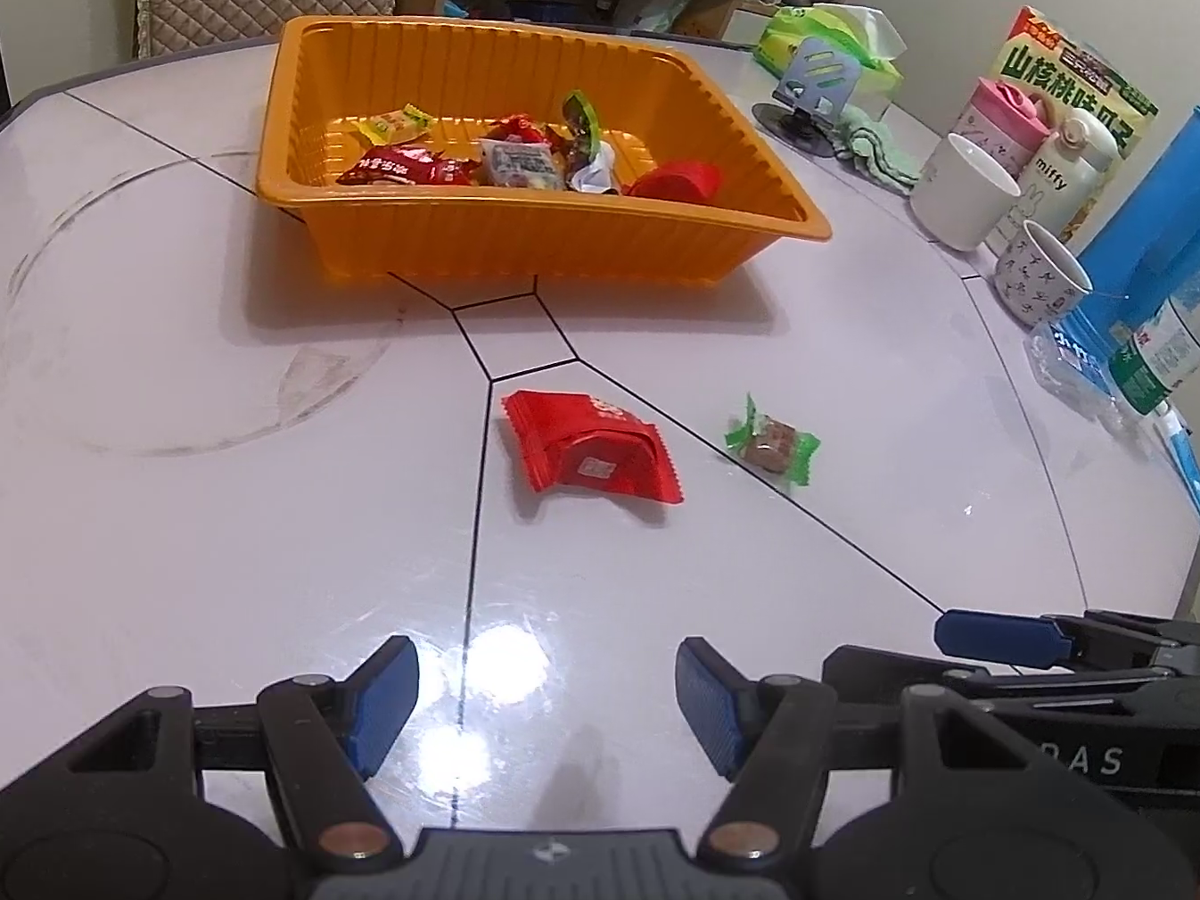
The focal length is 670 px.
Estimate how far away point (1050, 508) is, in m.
0.355
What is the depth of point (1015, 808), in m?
0.055
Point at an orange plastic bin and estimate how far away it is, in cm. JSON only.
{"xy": [341, 70], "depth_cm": 33.9}
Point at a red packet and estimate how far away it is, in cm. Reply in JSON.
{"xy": [579, 441], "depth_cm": 24.4}
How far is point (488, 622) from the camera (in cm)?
23.1
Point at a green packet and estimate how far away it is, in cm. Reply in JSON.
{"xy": [762, 441], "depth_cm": 28.6}
